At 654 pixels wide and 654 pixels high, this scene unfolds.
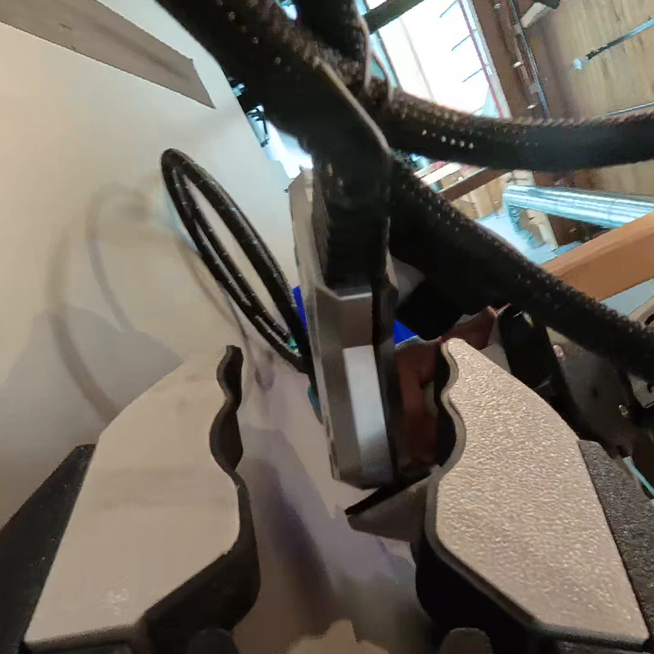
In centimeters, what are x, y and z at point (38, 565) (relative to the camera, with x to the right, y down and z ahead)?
(-4.0, 3.4, 6.7)

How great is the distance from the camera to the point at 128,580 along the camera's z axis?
0.064 metres

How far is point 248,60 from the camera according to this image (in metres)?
0.060

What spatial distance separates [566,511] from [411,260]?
0.127m

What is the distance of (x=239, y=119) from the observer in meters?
0.589

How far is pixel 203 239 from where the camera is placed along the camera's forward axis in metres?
0.296

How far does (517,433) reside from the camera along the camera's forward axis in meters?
0.090

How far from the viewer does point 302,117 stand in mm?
66

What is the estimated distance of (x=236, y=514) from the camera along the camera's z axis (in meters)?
0.074

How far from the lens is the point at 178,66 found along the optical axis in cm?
45.2

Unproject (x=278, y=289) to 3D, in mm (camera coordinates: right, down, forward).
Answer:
(-28, -19, 293)

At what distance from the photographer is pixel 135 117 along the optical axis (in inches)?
12.22

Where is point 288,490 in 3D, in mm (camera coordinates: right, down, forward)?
(-21, 91, 261)
